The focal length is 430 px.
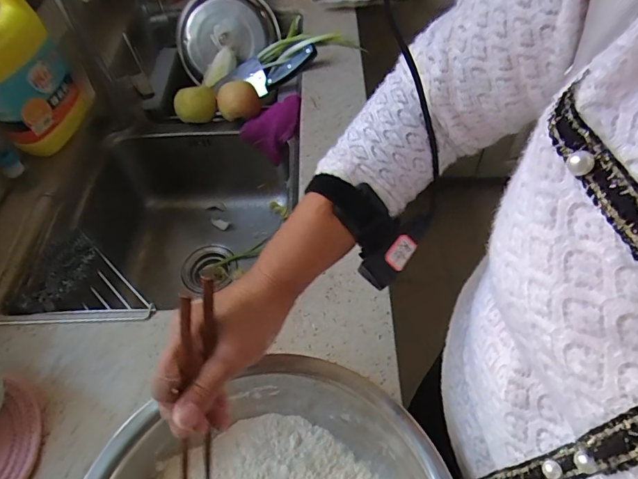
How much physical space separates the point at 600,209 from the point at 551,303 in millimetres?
44

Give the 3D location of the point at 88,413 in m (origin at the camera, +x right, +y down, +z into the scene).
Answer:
(-0.262, 0.198, 0.493)

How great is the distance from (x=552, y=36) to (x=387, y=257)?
0.634 feet

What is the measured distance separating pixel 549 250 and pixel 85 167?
85.3 cm

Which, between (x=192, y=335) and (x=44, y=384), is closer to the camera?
(x=192, y=335)

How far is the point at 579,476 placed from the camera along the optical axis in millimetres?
235

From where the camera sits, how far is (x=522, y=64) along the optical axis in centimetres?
25.5

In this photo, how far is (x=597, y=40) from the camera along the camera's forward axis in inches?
7.43

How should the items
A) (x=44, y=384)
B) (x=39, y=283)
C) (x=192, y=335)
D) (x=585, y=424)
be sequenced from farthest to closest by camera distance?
(x=39, y=283) > (x=44, y=384) > (x=192, y=335) > (x=585, y=424)

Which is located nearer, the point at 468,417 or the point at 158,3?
the point at 468,417

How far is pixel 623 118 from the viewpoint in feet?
0.538

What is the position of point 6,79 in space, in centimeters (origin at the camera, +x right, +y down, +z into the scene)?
(-48.2, -24.7, 66.8)

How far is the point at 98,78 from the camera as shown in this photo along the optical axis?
824 millimetres

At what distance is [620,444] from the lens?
0.544ft

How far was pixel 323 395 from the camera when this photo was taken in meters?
0.413

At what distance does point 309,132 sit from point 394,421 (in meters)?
0.526

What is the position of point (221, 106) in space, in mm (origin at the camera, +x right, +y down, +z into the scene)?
(-192, -262, 855)

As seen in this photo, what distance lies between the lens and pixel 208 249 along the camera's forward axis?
945 millimetres

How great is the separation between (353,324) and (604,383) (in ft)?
1.245

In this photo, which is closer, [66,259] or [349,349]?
[349,349]

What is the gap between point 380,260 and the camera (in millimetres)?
366

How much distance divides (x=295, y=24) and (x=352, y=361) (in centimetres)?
87.3

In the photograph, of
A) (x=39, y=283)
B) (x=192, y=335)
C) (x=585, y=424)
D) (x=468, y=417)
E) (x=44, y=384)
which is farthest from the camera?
(x=39, y=283)
